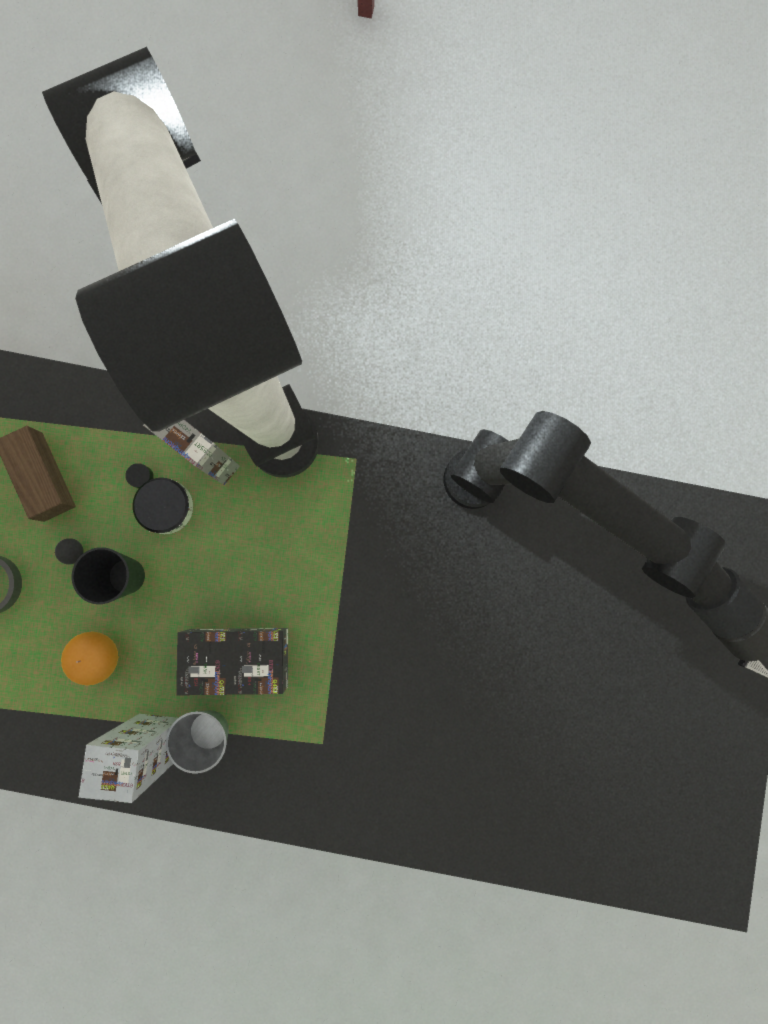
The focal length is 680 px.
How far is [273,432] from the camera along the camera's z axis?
748mm

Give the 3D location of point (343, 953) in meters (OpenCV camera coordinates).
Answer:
(-0.105, 1.140, 1.769)

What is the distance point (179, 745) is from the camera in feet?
3.255

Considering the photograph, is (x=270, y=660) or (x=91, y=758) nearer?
(x=91, y=758)

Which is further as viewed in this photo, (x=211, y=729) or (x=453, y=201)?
(x=453, y=201)

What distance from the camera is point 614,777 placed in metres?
1.047

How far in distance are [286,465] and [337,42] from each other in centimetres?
162.9

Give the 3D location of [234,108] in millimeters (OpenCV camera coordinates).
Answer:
(-434, -1171, 1988)

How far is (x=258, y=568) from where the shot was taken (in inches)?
41.96

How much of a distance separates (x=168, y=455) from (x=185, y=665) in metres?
0.329

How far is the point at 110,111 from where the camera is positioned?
51.8 cm

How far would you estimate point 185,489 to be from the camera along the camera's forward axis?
105.6 cm

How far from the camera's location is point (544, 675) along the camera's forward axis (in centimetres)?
106.0

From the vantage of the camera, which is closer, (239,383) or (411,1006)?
(239,383)

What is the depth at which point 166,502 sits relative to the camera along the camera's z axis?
103.8 centimetres

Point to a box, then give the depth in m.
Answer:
[198, 450], 0.900 m

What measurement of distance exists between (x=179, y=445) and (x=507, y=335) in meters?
1.278

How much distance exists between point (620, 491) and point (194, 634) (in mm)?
615
